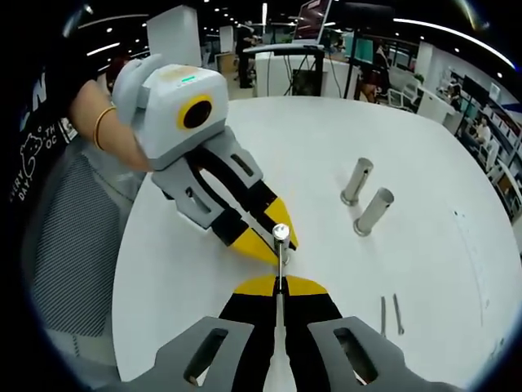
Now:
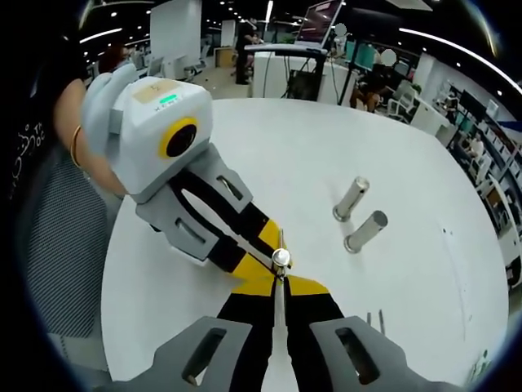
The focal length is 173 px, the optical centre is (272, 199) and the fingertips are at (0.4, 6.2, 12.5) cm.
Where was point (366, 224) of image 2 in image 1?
[373, 203]
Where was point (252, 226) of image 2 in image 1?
[259, 202]
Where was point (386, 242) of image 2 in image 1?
[395, 223]
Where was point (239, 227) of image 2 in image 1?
[247, 202]
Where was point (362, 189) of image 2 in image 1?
[366, 168]
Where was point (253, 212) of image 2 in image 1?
[262, 189]
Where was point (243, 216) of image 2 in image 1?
[252, 192]
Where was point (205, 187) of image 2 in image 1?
[218, 163]
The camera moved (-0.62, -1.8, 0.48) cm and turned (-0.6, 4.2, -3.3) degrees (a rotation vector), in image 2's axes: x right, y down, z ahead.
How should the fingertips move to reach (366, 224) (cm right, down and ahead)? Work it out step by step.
Same point in image 1: (373, 203)
Lens distortion: too large to triangulate
Estimated depth ≈ 15.7 cm
Right of the camera ≈ 9.7 cm
Down from the camera ≈ 2.6 cm
From the fingertips = (right, down, depth) − fingertips = (9.7, 2.6, 15.7) − (0.4, 6.2, 12.5) = (9.3, -3.6, 3.2) cm
Between the fingers? no
